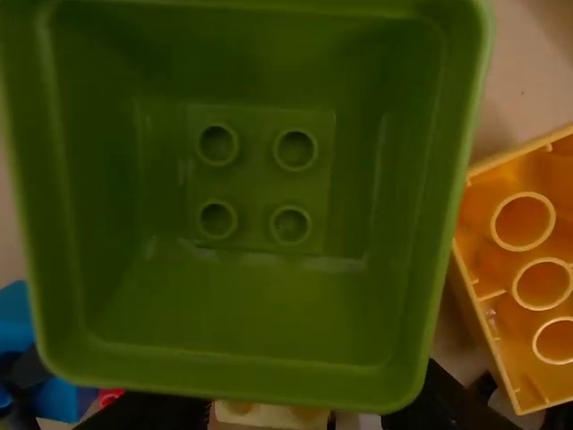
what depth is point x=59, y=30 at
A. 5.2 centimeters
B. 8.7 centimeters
A.
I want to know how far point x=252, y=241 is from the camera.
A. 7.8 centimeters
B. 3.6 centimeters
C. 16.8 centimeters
A.
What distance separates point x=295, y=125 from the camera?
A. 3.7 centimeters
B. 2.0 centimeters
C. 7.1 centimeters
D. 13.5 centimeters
C.
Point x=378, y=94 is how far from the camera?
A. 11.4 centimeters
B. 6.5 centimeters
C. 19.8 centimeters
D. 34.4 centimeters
B.
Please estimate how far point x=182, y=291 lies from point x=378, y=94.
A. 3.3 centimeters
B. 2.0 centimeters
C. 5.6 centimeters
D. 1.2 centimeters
C.
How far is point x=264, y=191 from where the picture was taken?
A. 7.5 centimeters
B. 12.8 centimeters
A.
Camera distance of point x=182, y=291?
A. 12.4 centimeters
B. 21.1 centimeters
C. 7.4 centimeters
C.
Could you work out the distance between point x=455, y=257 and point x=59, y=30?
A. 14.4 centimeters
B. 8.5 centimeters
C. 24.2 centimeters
B.
